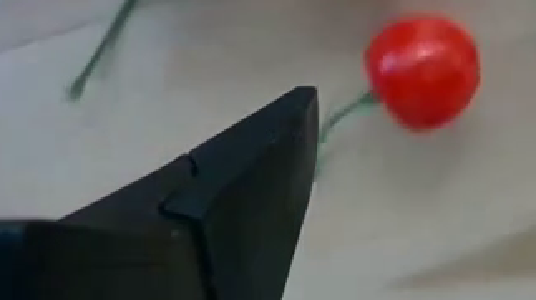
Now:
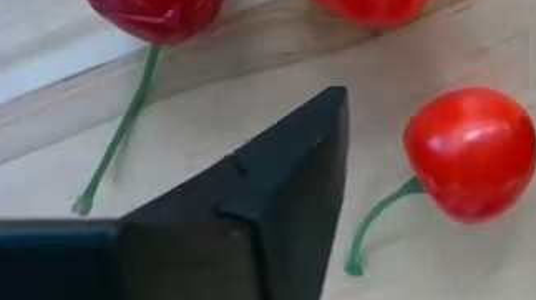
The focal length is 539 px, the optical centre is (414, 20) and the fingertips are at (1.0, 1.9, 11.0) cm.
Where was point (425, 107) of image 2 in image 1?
[385, 29]
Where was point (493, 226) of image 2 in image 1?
[440, 134]
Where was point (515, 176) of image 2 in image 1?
[461, 92]
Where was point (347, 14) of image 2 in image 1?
out of view
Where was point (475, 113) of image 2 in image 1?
[430, 37]
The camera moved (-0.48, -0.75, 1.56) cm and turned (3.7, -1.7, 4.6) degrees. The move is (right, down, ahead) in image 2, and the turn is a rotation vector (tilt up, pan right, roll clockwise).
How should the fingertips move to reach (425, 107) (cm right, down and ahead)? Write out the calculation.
In image 1: (385, 29)
Lens distortion: small
Without the rotation = (385, 29) rotated by (-3.7, 1.7, -4.6) degrees = (403, 66)
Shift in y = 66 - 107 = -41 px
Pixels from centre = 66 - 20 = 46 px
Depth = (focal length · move down - pixels from centre · move ahead) / shift = (539 · (-0.75) - 46 · 1.56) / (-41) = (-404.25 - 71.76) / (-41) = -476.01 / (-41) = 11.6 cm
Right of the camera = (x - centre x) · depth / focal length = (425 - 414) · 11.6 / 539 = 0.2 cm
Down from the camera = (y - centre y) · depth / focal length = (107 - 20) · 11.6 / 539 = 1.9 cm
Offset = (right, down, depth) - fingertips = (0.2, 1.9, 11.6) - (1.0, 1.9, 11.0) = (-0.8, 0.0, 0.6) cm
Between the fingers? maybe
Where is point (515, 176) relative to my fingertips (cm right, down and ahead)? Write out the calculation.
In image 1: (461, 92)
Lens distortion: small
Without the rotation = (461, 92) rotated by (-3.7, 1.7, -4.6) degrees = (485, 123)
Shift in y = 123 - 176 = -53 px
Pixels from centre = 123 - 20 = 103 px
Depth = (focal length · move down - pixels from centre · move ahead) / shift = (539 · (-0.75) - 103 · 1.56) / (-53) = (-404.25 - 160.68) / (-53) = -564.93 / (-53) = 10.7 cm
Right of the camera = (x - centre x) · depth / focal length = (515 - 414) · 10.7 / 539 = 2.0 cm
Down from the camera = (y - centre y) · depth / focal length = (176 - 20) · 10.7 / 539 = 3.1 cm
Offset = (right, down, depth) - fingertips = (2.0, 3.1, 10.7) - (1.0, 1.9, 11.0) = (1.0, 1.2, -0.3) cm
Between the fingers? maybe
